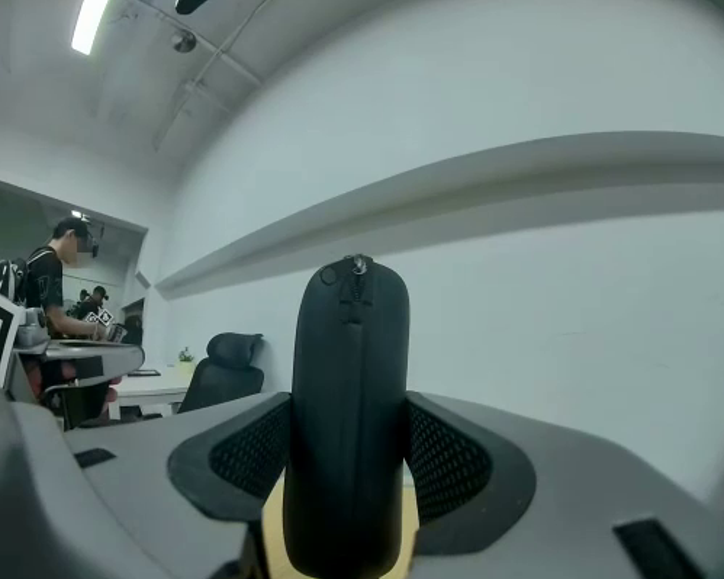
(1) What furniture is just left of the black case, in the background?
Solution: Chair
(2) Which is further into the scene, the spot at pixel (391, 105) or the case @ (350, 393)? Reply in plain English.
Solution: Between the spot at pixel (391, 105) and the case @ (350, 393), the greater distance from the camera belongs to the spot at pixel (391, 105).
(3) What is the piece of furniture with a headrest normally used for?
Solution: It is normally used for sitting on.
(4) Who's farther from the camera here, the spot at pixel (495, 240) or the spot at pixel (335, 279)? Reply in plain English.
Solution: Of the spot at pixel (495, 240) and the spot at pixel (335, 279), the one sitting further away is the spot at pixel (495, 240).
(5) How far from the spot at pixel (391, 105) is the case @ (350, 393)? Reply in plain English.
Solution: The estimated distance from the spot at pixel (391, 105) to the case @ (350, 393) is 832 mm.
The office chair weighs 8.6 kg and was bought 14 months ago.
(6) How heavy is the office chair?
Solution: 8.6 kg
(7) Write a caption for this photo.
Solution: A gripper holds a black zipped case in a white-walled room, with a person standing at the left.
